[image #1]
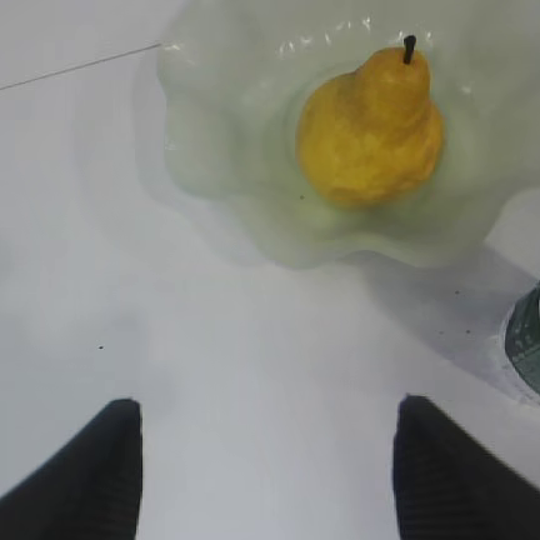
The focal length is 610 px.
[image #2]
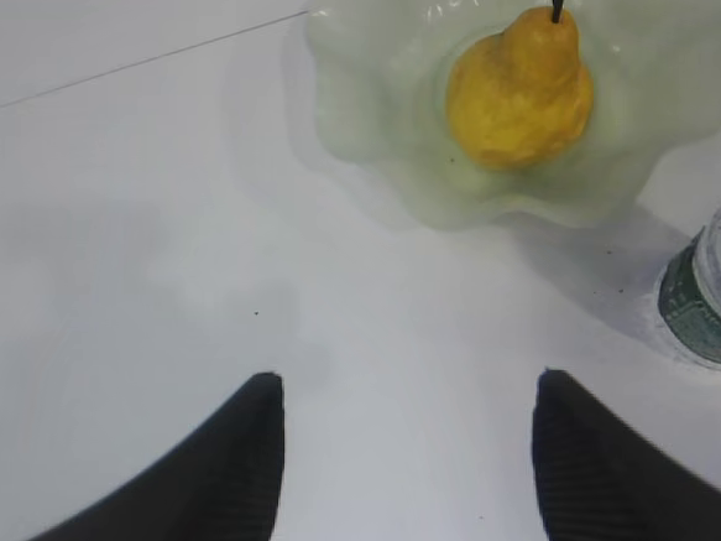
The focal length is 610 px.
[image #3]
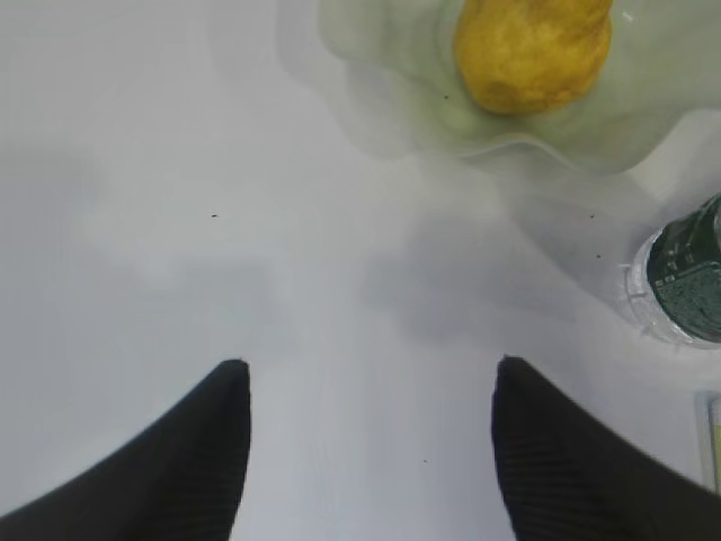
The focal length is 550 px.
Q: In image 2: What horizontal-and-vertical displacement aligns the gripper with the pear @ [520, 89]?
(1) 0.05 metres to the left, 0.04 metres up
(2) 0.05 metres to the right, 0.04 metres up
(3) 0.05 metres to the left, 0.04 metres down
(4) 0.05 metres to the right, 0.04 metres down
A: 2
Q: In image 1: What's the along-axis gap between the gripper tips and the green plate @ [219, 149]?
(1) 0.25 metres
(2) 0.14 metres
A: 1
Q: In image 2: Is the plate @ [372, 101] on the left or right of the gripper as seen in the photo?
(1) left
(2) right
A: 1
